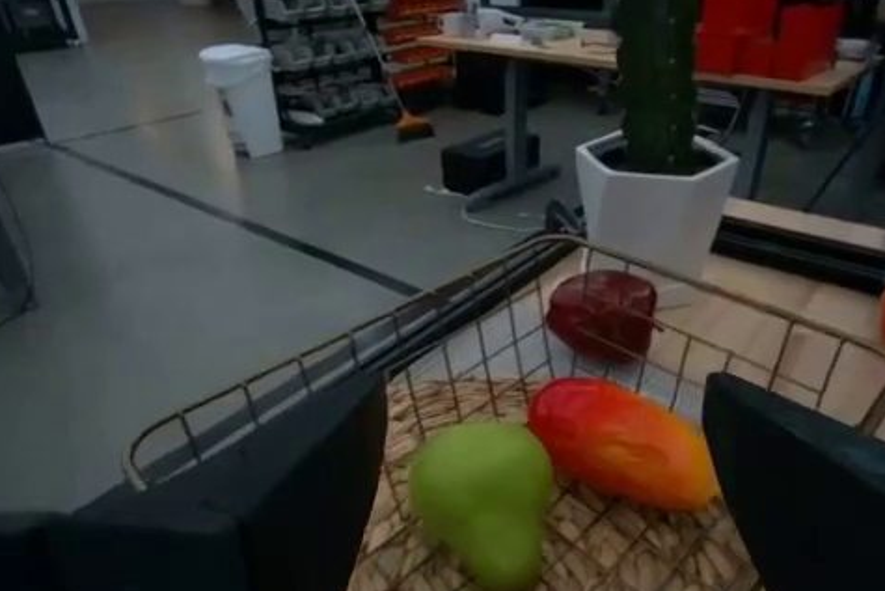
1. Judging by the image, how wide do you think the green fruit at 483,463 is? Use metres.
About 0.070 metres.
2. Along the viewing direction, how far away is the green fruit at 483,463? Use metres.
About 0.309 metres.
